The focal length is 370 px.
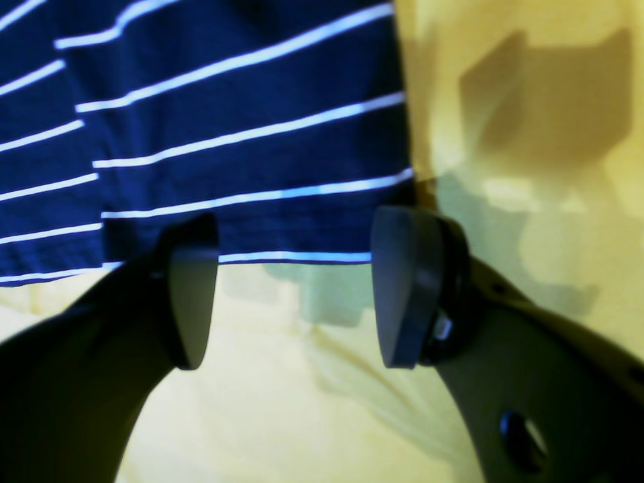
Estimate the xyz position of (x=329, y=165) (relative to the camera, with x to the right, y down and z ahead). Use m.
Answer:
(0.003, -0.030, 0.146)

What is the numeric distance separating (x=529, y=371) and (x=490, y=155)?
86 mm

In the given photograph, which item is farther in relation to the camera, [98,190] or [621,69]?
[98,190]

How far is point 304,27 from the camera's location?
12.7 cm

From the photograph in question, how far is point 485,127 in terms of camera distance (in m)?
0.127

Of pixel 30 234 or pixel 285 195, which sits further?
pixel 30 234

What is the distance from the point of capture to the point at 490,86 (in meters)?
0.122

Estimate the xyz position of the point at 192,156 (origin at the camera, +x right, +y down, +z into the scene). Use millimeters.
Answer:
(-59, -38, 162)

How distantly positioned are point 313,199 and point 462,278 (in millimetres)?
87

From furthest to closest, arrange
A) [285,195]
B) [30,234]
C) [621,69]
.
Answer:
1. [30,234]
2. [285,195]
3. [621,69]

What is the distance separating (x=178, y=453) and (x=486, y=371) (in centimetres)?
29.8

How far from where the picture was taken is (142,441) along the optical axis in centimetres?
29.9

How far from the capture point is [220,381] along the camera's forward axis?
0.232 m

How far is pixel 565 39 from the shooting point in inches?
4.36

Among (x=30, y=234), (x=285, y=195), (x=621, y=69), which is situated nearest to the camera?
(x=621, y=69)

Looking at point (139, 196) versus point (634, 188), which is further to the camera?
point (139, 196)

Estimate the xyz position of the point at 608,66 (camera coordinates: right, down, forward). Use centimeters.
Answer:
(8.4, -5.1, 11.1)

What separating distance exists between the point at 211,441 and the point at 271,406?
3.07 inches

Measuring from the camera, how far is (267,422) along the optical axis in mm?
235

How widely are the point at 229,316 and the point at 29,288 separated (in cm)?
16.6

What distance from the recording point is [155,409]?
0.272 metres

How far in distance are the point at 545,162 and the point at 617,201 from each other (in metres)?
0.026

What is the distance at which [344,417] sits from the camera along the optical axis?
0.211 meters
